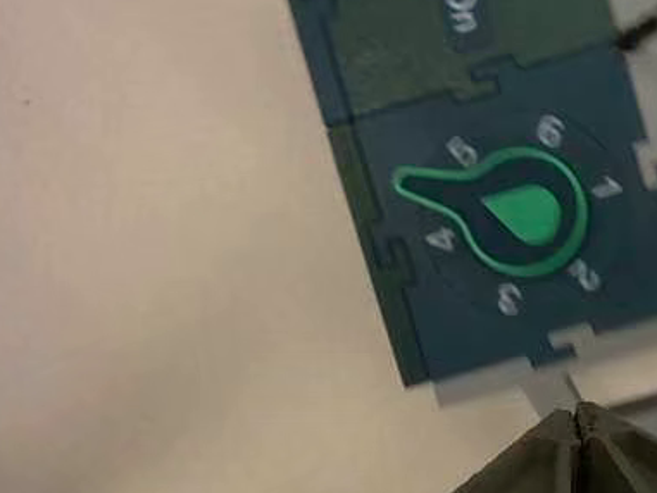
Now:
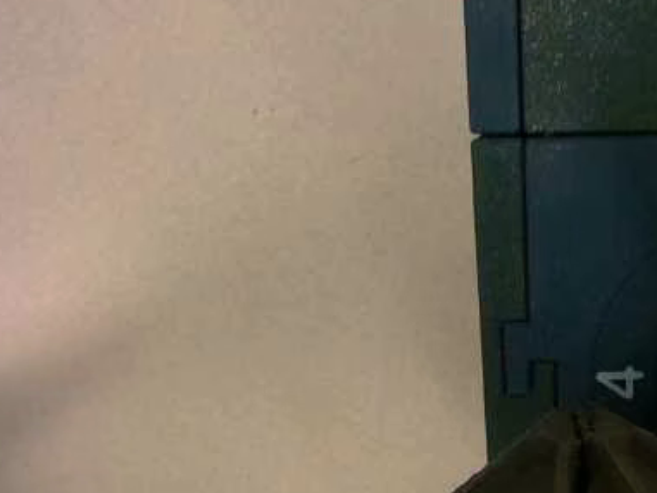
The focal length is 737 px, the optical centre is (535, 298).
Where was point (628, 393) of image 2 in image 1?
[449, 247]
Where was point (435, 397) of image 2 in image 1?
[371, 365]
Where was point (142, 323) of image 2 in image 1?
[154, 372]
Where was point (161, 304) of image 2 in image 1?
[165, 353]
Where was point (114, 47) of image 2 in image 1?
[110, 184]
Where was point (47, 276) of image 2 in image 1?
[81, 357]
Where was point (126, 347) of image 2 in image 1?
[145, 394]
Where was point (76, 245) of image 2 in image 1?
[100, 327]
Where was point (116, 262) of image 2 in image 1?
[129, 332]
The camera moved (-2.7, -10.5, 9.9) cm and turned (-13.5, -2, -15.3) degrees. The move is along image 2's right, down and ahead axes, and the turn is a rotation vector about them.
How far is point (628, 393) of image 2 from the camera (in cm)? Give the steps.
Match in image 1: (449, 247)
Lens distortion: small
With the camera's turn undone = (449, 247) rotated by (13.5, 2, 15.3) degrees = (512, 50)
Disparity in y = 50 - 393 = -343 px
Pixels from centre = 50 - 298 = -248 px
Depth = (focal length * move down - pixels from centre * move ahead) / disparity = (737 * (-10.5) - (-248) * 9.9) / (-343) = (-7738.5 - (-2455.2)) / (-343) = -5283.3 / (-343) = 15.4 cm
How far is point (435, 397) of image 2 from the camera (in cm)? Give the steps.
Match in image 1: (371, 365)
Lens distortion: small
With the camera's turn undone = (371, 365) rotated by (13.5, 2, 15.3) degrees = (407, 150)
Disparity in y = 150 - 397 = -247 px
Pixels from centre = 150 - 298 = -148 px
Depth = (focal length * move down - pixels from centre * move ahead) / disparity = (737 * (-10.5) - (-148) * 9.9) / (-247) = (-7738.5 - (-1465.2)) / (-247) = -6273.3 / (-247) = 25.4 cm
